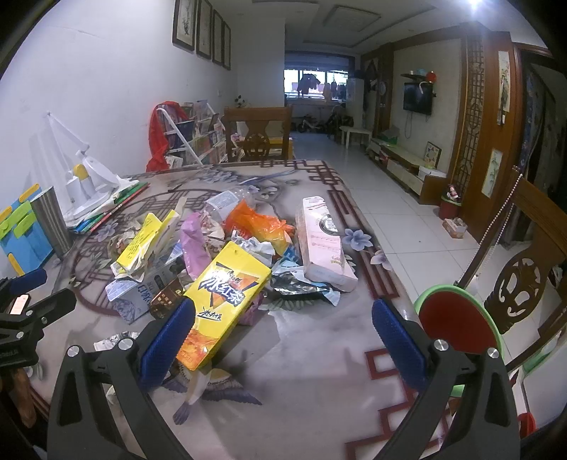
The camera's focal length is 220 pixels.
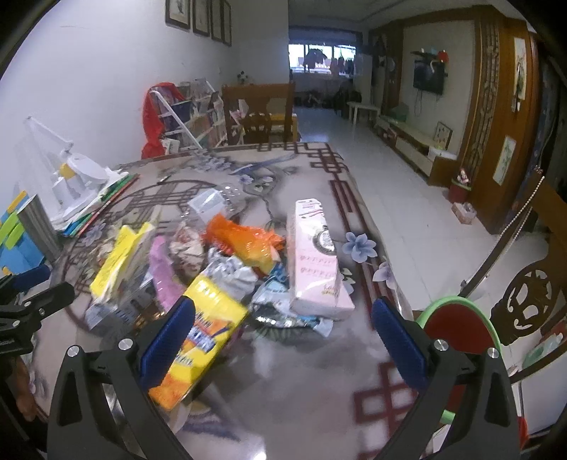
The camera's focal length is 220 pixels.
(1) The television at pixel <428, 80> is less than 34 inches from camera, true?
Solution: No.
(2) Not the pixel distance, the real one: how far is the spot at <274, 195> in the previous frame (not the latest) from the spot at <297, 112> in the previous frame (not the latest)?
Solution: 203.3 inches.
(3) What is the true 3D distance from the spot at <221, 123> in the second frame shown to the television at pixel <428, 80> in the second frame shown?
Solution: 109.4 inches.
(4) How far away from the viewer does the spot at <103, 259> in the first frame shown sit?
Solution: 13.0 inches.
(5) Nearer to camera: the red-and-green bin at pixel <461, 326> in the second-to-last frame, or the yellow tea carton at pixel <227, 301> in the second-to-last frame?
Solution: The yellow tea carton.
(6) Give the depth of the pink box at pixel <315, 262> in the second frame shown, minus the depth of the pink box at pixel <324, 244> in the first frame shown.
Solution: -1.7 inches.
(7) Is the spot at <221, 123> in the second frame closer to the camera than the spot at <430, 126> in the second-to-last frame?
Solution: Yes.
